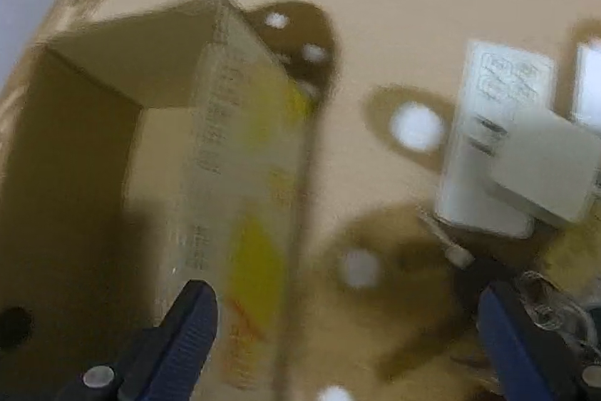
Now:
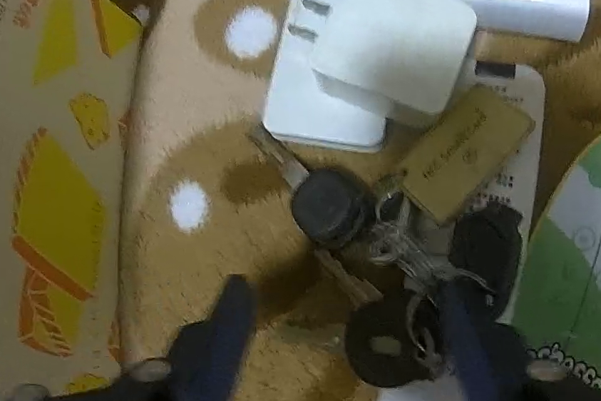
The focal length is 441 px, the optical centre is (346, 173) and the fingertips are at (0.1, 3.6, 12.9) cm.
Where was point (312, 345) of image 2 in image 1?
[457, 383]
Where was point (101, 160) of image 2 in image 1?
[281, 224]
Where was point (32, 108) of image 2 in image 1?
[243, 181]
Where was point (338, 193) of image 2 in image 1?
[494, 274]
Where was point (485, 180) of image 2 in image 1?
out of view
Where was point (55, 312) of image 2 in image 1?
[245, 354]
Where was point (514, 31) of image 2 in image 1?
out of view
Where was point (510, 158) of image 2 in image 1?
out of view
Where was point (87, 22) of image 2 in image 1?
[278, 102]
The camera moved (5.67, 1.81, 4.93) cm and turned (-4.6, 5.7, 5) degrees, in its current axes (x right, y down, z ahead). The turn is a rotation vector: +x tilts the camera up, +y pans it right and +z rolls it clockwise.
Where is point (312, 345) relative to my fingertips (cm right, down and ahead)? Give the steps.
Same point in image 1: (457, 383)
Lens distortion: too large to triangulate
Depth ≈ 16.0 cm
Right of the camera ≈ -1.3 cm
Down from the camera ≈ 6.6 cm
From the fingertips = (right, down, depth) - fingertips = (-1.3, 6.6, 16.0) - (0.1, 3.6, 12.9) = (-1.4, 3.0, 3.1) cm
Between the fingers? no
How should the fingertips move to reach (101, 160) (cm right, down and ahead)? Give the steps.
Same point in image 1: (281, 224)
Lens distortion: too large to triangulate
Depth ≈ 17.8 cm
Right of the camera ≈ -11.1 cm
Down from the camera ≈ -0.6 cm
From the fingertips = (right, down, depth) - fingertips = (-11.1, -0.6, 17.8) - (0.1, 3.6, 12.9) = (-11.2, -4.2, 4.9) cm
Between the fingers? no
